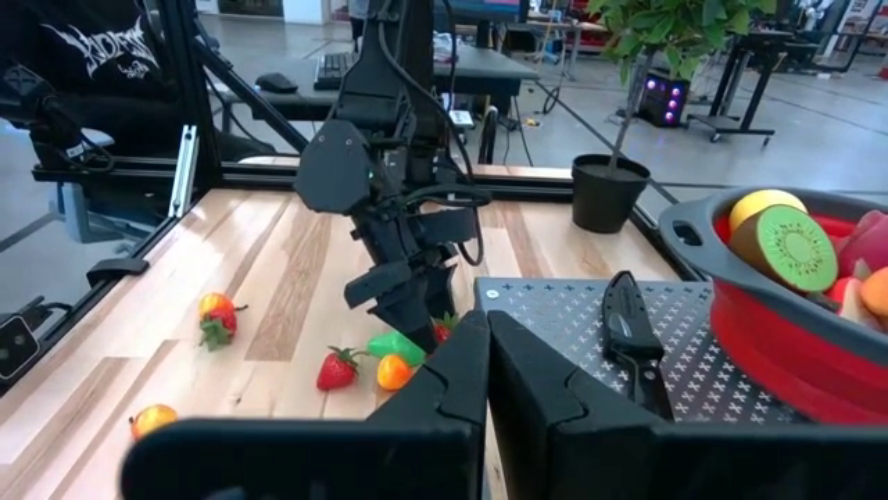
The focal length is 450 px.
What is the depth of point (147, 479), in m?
0.04
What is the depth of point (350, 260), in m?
0.61
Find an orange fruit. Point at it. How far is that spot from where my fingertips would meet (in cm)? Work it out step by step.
Where the fingertips would meet: pixel (488, 329), depth ≈ 10.9 cm
Orange fruit: pixel (396, 371), depth ≈ 41.2 cm
Ahead = object depth − fingertip depth = 41.2 − 10.9 = 30.3 cm
Right of the fingertips ≈ -5.5 cm
Down from the fingertips ≈ 9.0 cm
Distance = √(ahead² + right² + down²) = √(30.3² + (-5.5)² + 9.0²) = 32.1 cm
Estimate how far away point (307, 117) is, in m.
1.12
